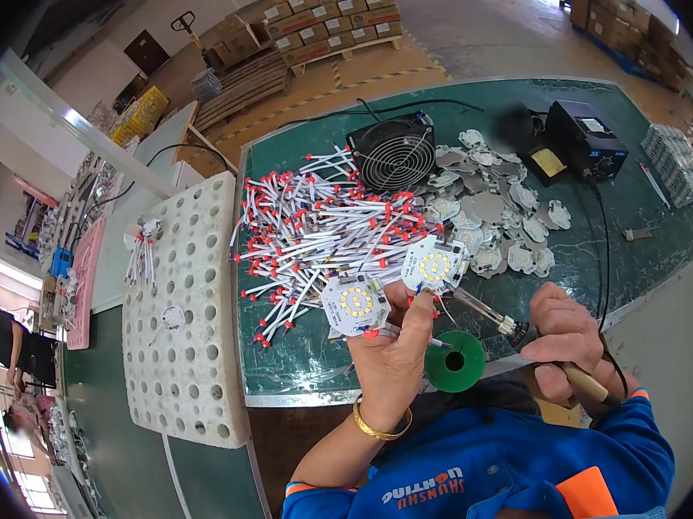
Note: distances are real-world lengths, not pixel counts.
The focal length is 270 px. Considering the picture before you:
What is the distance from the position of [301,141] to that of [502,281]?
481 mm

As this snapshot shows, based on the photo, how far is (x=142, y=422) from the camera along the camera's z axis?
379 millimetres

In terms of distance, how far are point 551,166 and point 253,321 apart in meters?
0.58

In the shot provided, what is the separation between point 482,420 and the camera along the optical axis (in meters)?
0.31

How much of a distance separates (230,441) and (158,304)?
31.6 centimetres

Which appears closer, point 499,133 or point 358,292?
point 358,292

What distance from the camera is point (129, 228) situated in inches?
19.54

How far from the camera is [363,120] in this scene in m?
0.52

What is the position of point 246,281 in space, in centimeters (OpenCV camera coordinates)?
(-17.6, 3.9, 44.5)

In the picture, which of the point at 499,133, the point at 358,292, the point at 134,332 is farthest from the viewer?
the point at 134,332

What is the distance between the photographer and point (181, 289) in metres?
0.45

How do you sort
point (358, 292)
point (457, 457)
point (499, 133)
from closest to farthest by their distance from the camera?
1. point (358, 292)
2. point (457, 457)
3. point (499, 133)

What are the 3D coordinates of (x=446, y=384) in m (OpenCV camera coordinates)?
(0.106, 0.133, 0.245)

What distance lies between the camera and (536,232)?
324 millimetres

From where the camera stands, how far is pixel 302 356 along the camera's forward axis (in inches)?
14.96

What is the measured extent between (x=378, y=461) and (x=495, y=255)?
0.37m

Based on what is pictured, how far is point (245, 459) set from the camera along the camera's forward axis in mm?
345

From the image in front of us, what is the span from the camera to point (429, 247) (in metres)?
0.18

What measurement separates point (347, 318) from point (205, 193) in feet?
1.65

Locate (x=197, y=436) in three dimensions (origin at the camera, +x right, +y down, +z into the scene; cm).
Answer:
(-27.4, 31.8, 34.4)

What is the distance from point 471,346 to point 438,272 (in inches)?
4.86

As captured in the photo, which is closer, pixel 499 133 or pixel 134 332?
pixel 499 133

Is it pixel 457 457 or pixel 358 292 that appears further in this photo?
pixel 457 457
